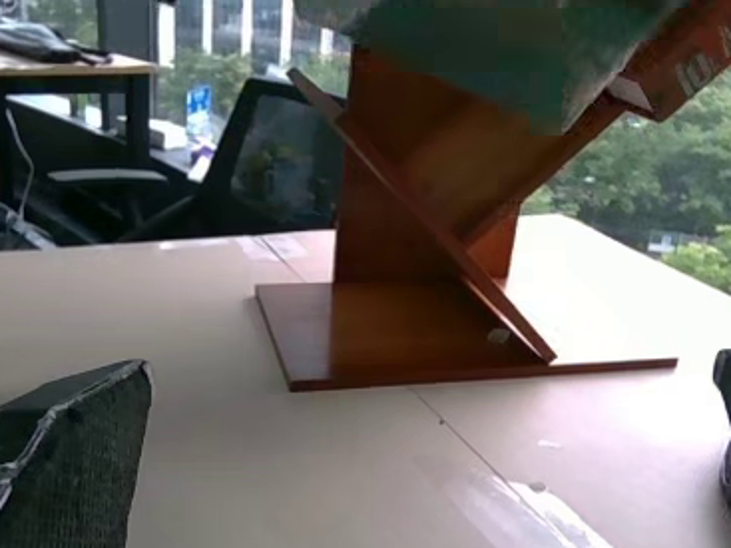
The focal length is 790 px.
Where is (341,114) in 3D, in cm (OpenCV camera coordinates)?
(-1.7, -11.0, 54.4)

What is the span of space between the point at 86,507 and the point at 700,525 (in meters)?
0.377

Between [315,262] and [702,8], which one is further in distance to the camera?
[315,262]

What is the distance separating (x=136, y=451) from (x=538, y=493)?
1.130ft

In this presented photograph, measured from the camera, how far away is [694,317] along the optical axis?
0.640 metres

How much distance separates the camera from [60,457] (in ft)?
0.246

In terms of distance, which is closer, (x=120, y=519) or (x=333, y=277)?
(x=120, y=519)

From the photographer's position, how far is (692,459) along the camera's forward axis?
442 mm

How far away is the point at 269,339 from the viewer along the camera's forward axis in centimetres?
55.2

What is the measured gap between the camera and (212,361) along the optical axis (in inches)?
20.36

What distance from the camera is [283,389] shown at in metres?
0.490

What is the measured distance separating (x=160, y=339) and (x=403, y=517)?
240 mm

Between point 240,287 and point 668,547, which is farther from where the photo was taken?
point 240,287

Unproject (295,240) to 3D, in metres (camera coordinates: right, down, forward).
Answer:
(-0.068, -0.033, 0.765)

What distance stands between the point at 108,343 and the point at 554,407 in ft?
0.984

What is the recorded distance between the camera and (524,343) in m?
0.554

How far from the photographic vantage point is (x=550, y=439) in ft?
1.497
